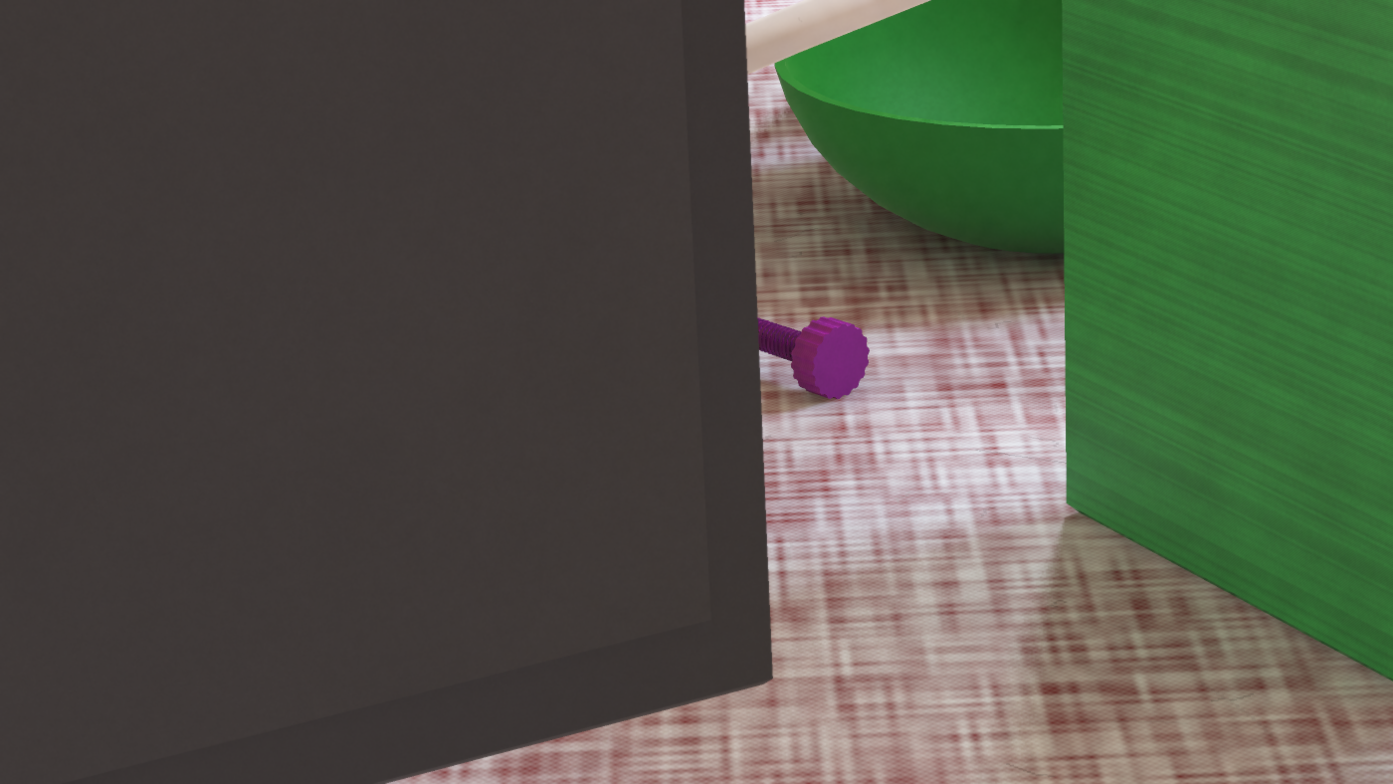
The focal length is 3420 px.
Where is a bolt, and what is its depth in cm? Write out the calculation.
Pixel: (819, 354)
Endpoints: (813, 320), (813, 393)
Apparent size = 393 - 320 = 73 px
Real size ≈ 1.8 cm
Distance = focal length · real size / apparent size = 3420 · 1.8 / 73 = 84.3 cm
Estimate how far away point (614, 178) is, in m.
0.422
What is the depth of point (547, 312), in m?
0.424
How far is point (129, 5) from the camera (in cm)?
38.7
